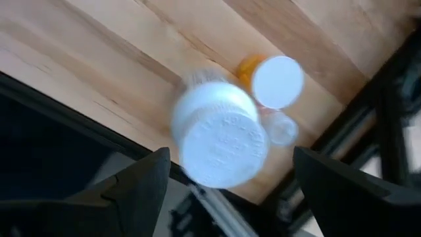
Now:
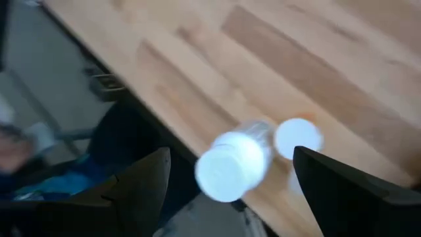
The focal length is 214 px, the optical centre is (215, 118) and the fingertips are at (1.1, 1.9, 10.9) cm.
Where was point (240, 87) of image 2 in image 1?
[172, 21]
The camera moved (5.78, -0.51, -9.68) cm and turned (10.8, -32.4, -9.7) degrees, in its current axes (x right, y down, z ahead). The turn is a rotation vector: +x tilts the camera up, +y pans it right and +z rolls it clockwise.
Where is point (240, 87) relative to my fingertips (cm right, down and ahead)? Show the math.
Match in image 1: (172, 21)
Lens distortion: small
With the camera's turn undone = (172, 21) rotated by (-10.8, 32.4, 9.7) degrees = (310, 67)
Disparity in x = 310 - 240 = 70 px
Pixels from centre = 310 - 215 = 95 px
Depth = (focal length · move right - pixels from centre · move ahead) / disparity = (214 · 5.78 - 95 · (-9.68)) / 70 = (1236.92 - (-919.6)) / 70 = 2156.52 / 70 = 30.8 cm
Right of the camera = (x - centre x) · depth / focal length = (240 - 215) · 30.8 / 214 = 3.6 cm
Down from the camera = (y - centre y) · depth / focal length = (87 - 118) · 30.8 / 214 = -4.5 cm
Offset = (right, down, depth) - fingertips = (3.6, -4.5, 30.8) - (1.1, 1.9, 10.9) = (2.5, -6.4, 19.9) cm
Would closing now pinch that exact spot? no
